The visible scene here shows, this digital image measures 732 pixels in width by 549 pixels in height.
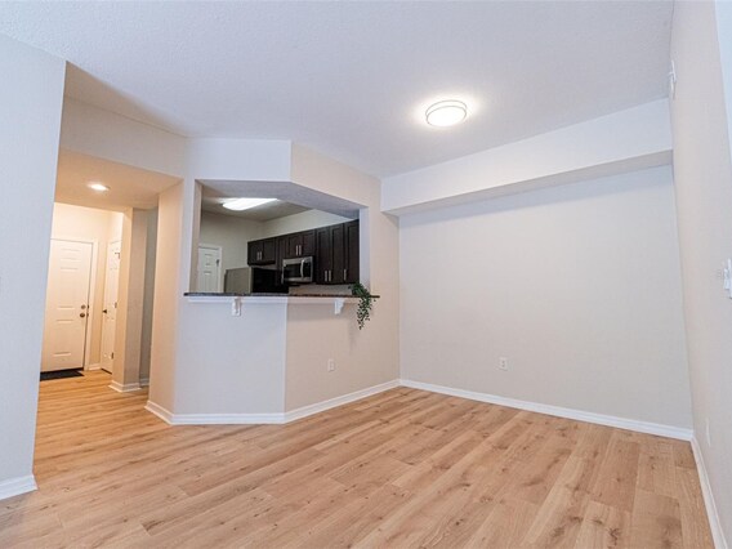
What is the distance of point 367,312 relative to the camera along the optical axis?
401 centimetres

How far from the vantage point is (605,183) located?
3.32 meters

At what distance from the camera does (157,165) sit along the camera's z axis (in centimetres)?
303

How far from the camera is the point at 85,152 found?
103 inches

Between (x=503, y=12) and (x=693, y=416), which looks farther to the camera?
(x=693, y=416)

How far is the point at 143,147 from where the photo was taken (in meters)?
2.93

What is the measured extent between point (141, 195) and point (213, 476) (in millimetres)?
2967

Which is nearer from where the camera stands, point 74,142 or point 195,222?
point 74,142

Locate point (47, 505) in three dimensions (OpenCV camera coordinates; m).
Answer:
(-1.67, 1.21, 1.75)

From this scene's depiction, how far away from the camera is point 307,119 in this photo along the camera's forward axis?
2959 mm

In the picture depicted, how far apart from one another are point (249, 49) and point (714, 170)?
7.76 ft

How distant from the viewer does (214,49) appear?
211 centimetres

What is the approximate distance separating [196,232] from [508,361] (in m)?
3.40

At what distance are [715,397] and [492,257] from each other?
2.39 metres

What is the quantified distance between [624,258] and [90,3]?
13.6 feet

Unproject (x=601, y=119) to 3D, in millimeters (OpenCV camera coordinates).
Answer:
(1956, -1298, 3038)

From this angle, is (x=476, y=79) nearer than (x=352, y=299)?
Yes

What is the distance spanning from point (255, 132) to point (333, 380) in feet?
8.34

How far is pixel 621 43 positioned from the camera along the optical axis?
2.19m

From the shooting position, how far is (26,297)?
1910mm

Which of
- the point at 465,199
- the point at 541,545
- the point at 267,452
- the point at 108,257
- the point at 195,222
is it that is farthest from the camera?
the point at 108,257

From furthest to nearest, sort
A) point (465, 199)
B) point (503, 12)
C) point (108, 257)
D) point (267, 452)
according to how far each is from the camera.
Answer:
point (108, 257), point (465, 199), point (267, 452), point (503, 12)

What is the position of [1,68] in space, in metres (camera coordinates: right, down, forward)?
(-2.05, -1.15, 1.87)
